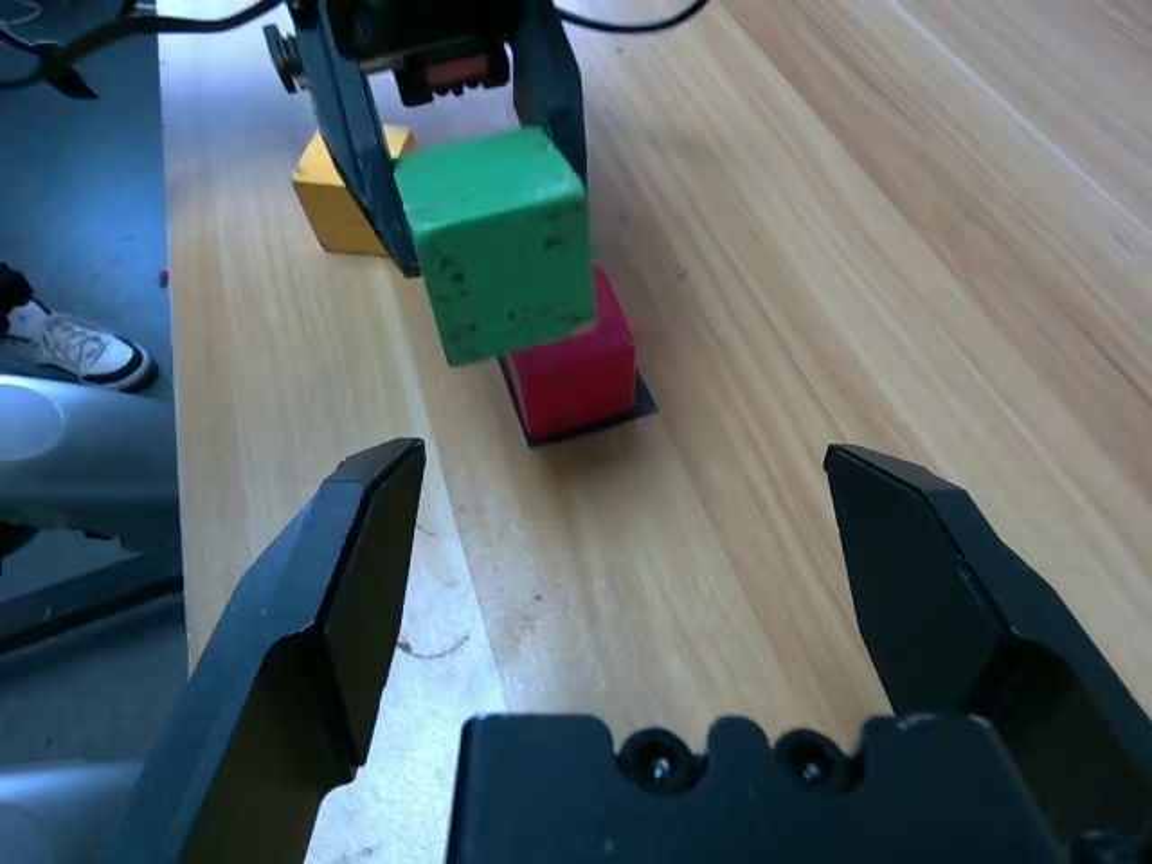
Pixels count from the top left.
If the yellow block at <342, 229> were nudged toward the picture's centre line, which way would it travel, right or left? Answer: right
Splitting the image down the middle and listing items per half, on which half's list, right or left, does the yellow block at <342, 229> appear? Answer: left
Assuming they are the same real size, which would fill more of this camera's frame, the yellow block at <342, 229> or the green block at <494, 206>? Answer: the green block
